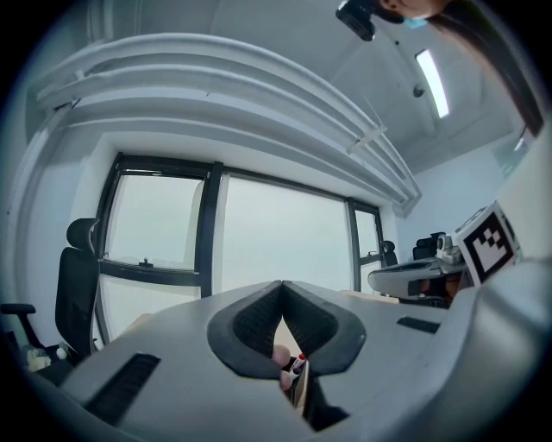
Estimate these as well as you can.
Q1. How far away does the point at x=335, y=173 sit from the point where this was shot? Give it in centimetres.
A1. 119.5 centimetres

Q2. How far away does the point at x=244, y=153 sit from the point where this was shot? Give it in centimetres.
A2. 86.8 centimetres

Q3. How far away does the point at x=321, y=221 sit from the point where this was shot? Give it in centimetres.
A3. 141.4 centimetres

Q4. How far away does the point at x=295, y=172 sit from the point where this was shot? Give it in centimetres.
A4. 111.6 centimetres

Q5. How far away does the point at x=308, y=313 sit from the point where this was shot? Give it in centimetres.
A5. 6.8 centimetres

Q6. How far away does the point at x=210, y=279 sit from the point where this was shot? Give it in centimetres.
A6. 76.1 centimetres

